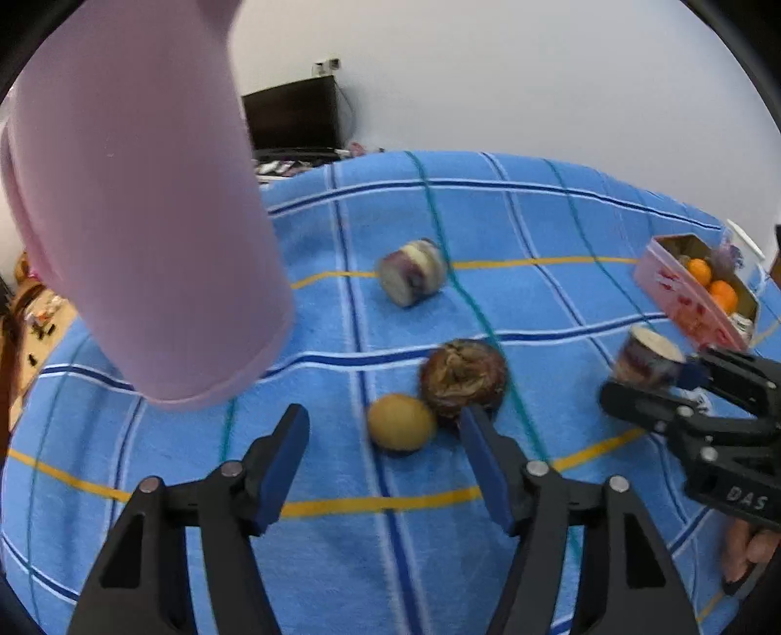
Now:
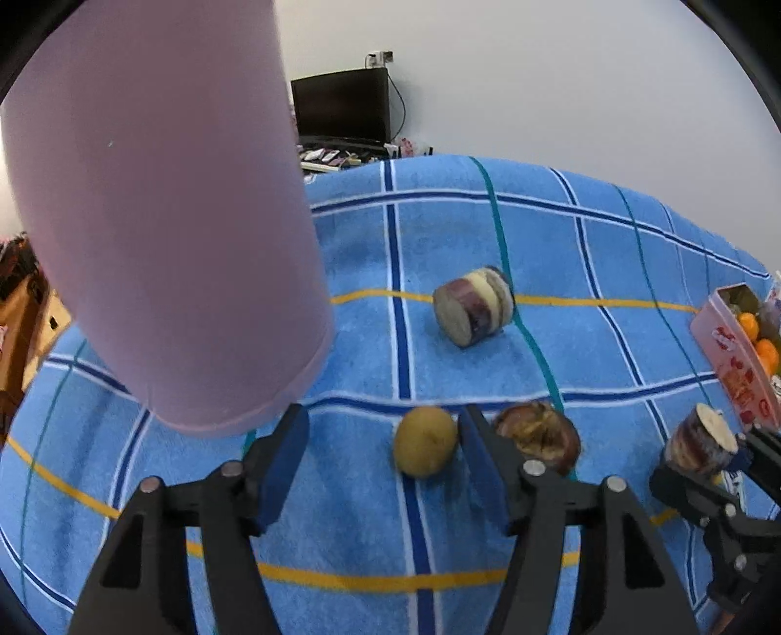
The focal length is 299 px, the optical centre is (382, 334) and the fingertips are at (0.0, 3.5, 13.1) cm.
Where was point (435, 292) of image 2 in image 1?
[376, 265]
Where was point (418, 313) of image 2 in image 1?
[364, 286]
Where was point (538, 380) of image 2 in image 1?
[475, 327]
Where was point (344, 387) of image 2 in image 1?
[307, 348]
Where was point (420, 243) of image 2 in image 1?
[363, 229]
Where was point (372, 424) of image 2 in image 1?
[333, 374]
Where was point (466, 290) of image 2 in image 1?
[401, 258]
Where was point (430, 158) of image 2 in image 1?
[369, 156]
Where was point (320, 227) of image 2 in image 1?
[277, 226]
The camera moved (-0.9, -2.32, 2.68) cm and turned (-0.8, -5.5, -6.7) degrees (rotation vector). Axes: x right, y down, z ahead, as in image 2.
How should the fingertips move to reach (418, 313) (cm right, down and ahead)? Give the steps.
Match in image 1: (364, 286)
Lens distortion: small
Without the rotation = (364, 286) rotated by (0.8, 5.5, 6.7) degrees = (399, 282)
Shift in y = 282 − 313 = -31 px
Pixels from centre = 282 − 334 = -52 px
Depth = (focal length × move down − pixels from centre × move ahead) ÷ shift = (299 × (-2.32) − (-52) × 2.68) ÷ (-31) = (-693.68 − (-139.36)) ÷ (-31) = -554.32 ÷ (-31) = 17.9 cm
Right of the camera = (x − centre x) × depth ÷ focal length = (418 − 382) × 17.9 ÷ 299 = 2.2 cm
Down from the camera = (y − centre y) × depth ÷ focal length = (313 − 334) × 17.9 ÷ 299 = -1.3 cm
From the fingertips = (right, down, depth) − fingertips = (2.2, -1.3, 17.9) − (0.0, 3.5, 13.1) = (2.2, -4.8, 4.8) cm
Is that point where the fingertips would close? no
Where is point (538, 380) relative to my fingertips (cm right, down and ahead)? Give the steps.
Match in image 1: (475, 327)
Lens distortion: too large to triangulate
Depth by eye ≈ 13.9 cm
Right of the camera ≈ 8.1 cm
Down from the camera ≈ 2.4 cm
From the fingertips = (right, down, depth) − fingertips = (8.1, 2.4, 13.9) − (0.0, 3.5, 13.1) = (8.1, -1.1, 0.8) cm
Is that point where the fingertips would close? no
